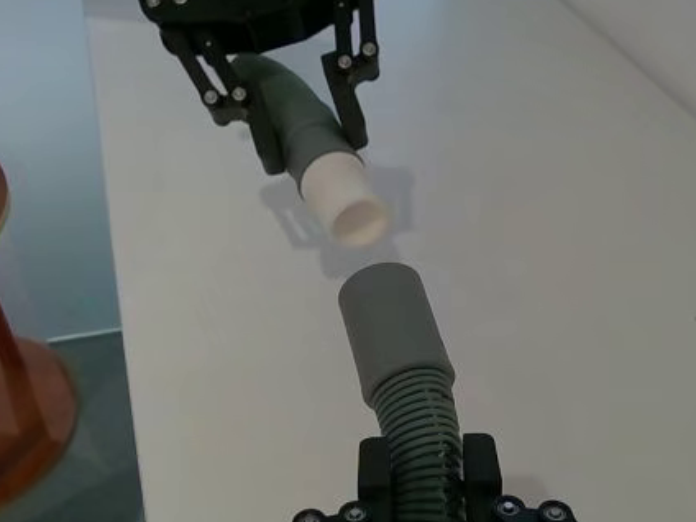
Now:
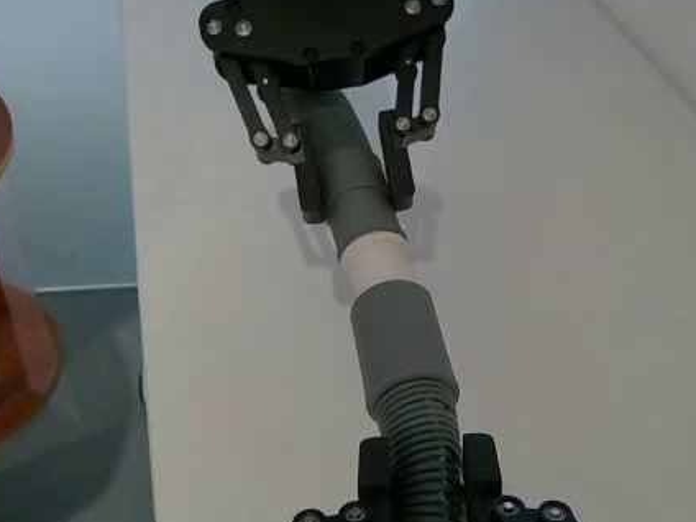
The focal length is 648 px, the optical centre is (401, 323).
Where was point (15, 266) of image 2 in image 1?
[26, 319]
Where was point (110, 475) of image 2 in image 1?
[136, 515]
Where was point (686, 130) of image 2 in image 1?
[661, 114]
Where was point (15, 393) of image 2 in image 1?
[36, 443]
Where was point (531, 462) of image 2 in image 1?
[528, 458]
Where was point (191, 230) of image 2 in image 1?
[176, 265]
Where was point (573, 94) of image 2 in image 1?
[544, 91]
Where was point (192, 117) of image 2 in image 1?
[170, 155]
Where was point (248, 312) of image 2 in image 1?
[237, 339]
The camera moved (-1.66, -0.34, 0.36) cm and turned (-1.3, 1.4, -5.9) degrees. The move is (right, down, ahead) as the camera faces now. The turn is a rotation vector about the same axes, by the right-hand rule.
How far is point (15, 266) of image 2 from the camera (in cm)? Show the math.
Match in image 1: (26, 319)
Lens distortion: small
Without the rotation = (26, 319) rotated by (1.3, -1.4, 5.9) degrees = (7, 264)
Parallax in x = 7 - 15 = -8 px, too small to triangulate
Estimated depth ≈ 120.3 cm
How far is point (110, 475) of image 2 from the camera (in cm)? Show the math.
Match in image 1: (136, 515)
Lens distortion: small
Without the rotation = (136, 515) rotated by (1.3, -1.4, 5.9) degrees = (101, 472)
Parallax in x = 101 - 110 = -9 px, too small to triangulate
Estimated depth ≈ 98.2 cm
